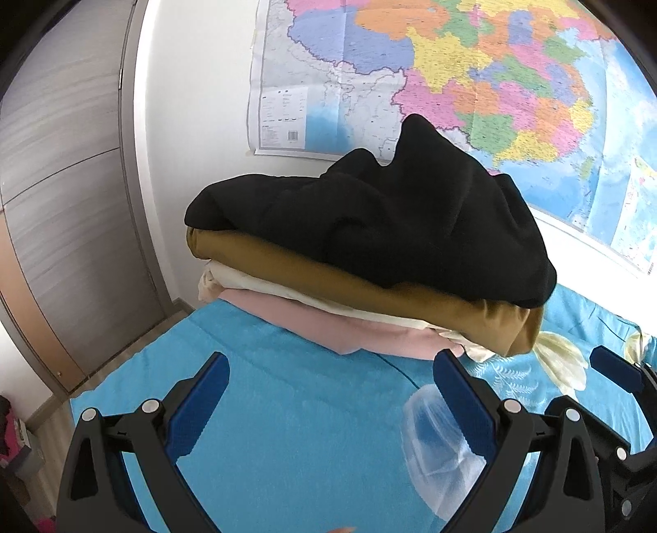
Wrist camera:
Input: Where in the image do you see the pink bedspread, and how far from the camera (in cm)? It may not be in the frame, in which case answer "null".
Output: null
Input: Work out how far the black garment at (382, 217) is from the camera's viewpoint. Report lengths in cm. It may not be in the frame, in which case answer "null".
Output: 18.8 cm.
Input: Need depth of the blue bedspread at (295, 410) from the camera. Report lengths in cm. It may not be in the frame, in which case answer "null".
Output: 19.8 cm.
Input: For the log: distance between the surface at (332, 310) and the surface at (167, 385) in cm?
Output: 18.6 cm.
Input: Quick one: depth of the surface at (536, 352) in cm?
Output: 23.8 cm.
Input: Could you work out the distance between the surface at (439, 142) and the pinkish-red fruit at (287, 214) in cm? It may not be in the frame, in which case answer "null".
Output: null
